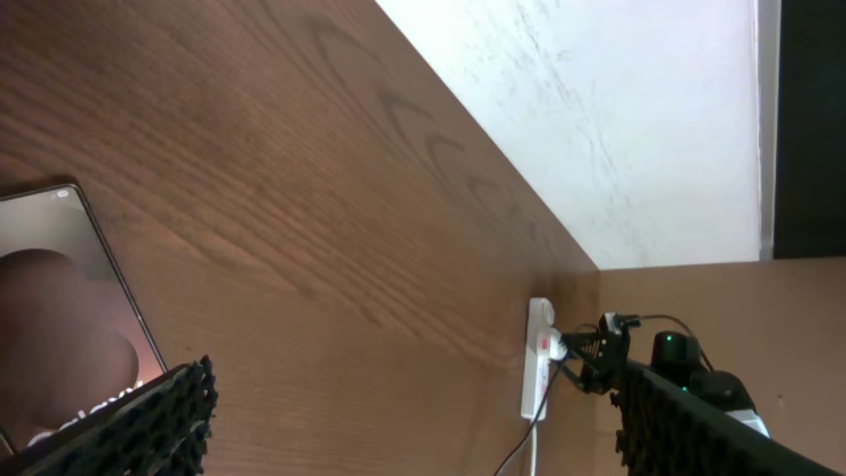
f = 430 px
What is the projected distance from the fingertips to the phone along the approach direction?
A. 0.689 m
B. 0.386 m
C. 0.216 m
D. 0.121 m
D
Left or right of the claw is the phone?
A. left
B. right
A
